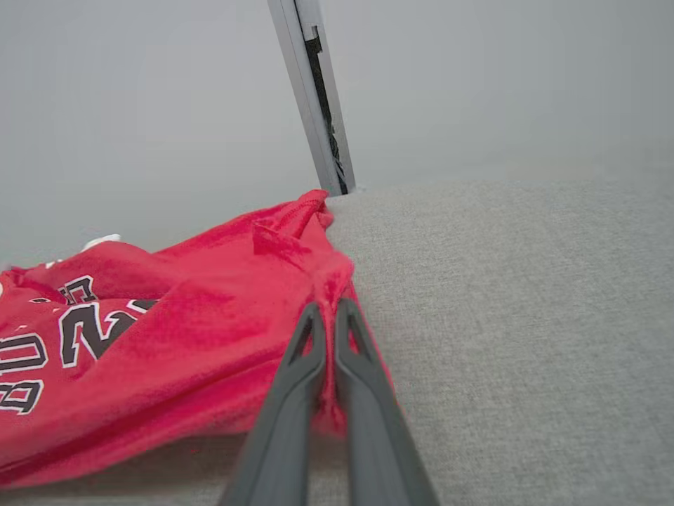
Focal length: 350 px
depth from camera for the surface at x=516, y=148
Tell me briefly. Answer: About 0.61 m from the camera.
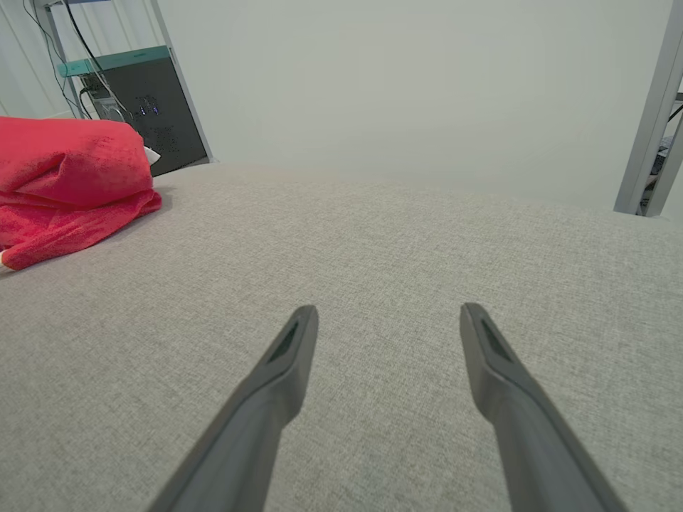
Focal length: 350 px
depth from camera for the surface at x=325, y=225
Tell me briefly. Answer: About 0.30 m from the camera.
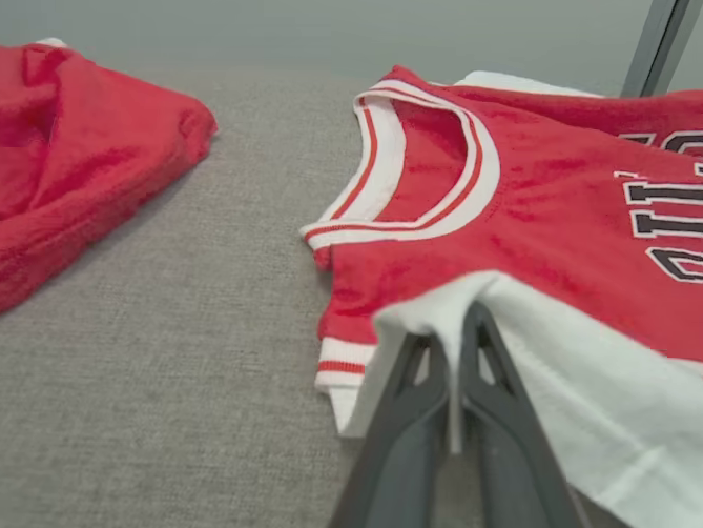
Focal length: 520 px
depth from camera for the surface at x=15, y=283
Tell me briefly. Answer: About 0.19 m from the camera.
